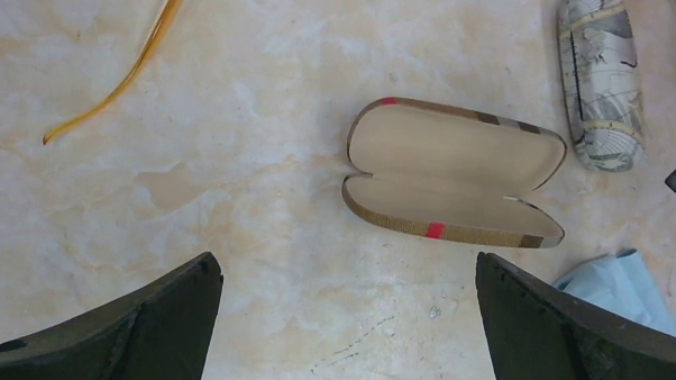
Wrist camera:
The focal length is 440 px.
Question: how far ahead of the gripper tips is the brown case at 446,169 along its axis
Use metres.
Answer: 0.153 metres

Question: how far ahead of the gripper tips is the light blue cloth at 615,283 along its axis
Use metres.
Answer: 0.108 metres

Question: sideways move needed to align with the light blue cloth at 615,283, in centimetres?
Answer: 22.4 centimetres right

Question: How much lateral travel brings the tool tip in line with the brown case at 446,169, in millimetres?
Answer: 72 millimetres right

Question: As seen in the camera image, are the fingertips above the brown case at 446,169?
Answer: no

